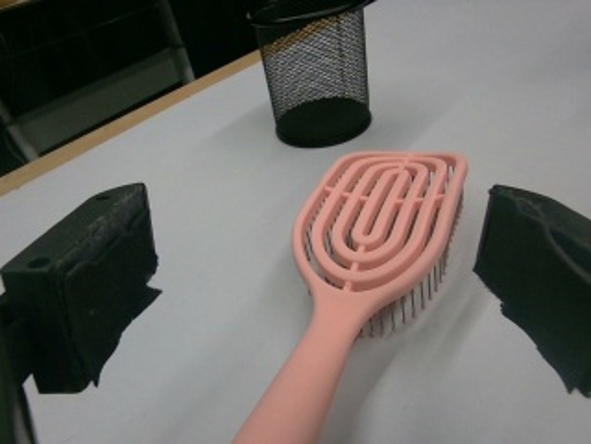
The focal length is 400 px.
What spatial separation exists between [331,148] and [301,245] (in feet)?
0.490

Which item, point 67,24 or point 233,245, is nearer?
point 233,245

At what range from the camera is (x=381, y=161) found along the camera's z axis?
23.5cm

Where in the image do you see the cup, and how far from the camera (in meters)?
(316, 78), 0.296 meters

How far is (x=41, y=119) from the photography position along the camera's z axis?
1.500 m

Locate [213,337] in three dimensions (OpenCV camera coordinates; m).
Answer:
(-0.040, 0.057, 0.196)

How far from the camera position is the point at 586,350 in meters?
0.071

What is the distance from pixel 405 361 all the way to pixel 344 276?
4.4 cm

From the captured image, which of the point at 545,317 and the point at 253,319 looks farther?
the point at 253,319

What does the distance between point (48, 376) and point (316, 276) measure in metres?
0.122

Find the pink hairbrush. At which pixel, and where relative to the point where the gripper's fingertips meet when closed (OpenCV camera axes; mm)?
(377,230), offset (30, 2, 76)

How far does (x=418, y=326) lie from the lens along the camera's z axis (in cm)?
18.2

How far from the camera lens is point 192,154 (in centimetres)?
35.7

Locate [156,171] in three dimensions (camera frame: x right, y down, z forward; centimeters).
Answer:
(-12.0, -4.4, 34.3)

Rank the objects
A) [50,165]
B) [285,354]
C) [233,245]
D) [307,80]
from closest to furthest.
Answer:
[285,354]
[233,245]
[307,80]
[50,165]

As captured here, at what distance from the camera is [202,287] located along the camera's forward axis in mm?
224

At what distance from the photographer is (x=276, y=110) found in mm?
329

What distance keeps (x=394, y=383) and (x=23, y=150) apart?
1678 millimetres

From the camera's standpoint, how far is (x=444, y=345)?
173 millimetres
